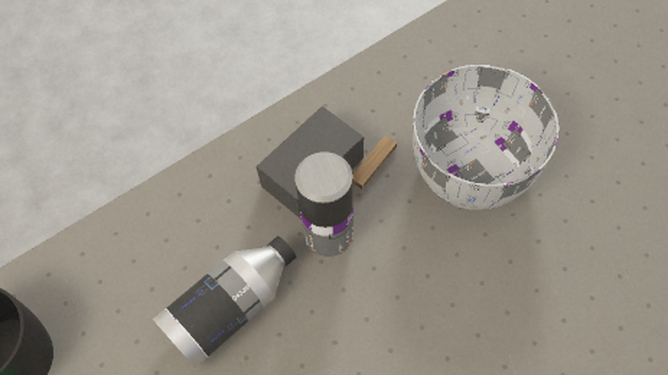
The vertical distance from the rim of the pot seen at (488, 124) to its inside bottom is 8.9 cm.
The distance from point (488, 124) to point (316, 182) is 27.0 cm.
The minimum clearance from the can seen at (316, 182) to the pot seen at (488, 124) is 8.3 cm.
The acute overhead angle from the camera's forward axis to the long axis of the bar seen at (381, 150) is 40°.
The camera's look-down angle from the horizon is 61°.
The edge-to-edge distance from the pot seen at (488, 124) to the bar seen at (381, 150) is 2.8 cm.
